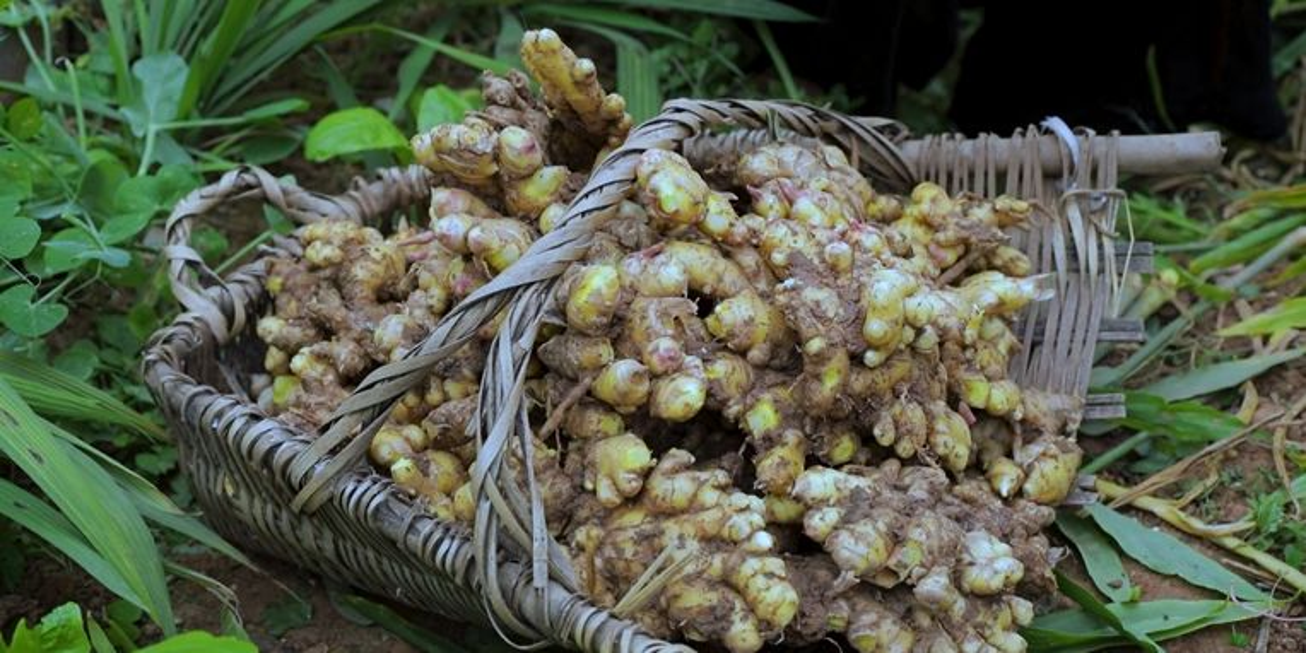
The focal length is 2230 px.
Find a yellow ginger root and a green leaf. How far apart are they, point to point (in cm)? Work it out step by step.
Yellow ginger root: at (920, 529), depth ≈ 121.1 cm
Green leaf: at (1171, 556), depth ≈ 138.8 cm
Offset across the image ≈ 18.1 cm
Depth offset = 138.8 - 121.1 = 17.7 cm
Straight-line distance = √(offset across the image² + depth offset²) = √(18.1² + 17.7²) = 25.3 cm
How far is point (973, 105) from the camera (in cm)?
187.4
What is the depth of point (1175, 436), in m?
1.470
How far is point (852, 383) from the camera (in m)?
1.257
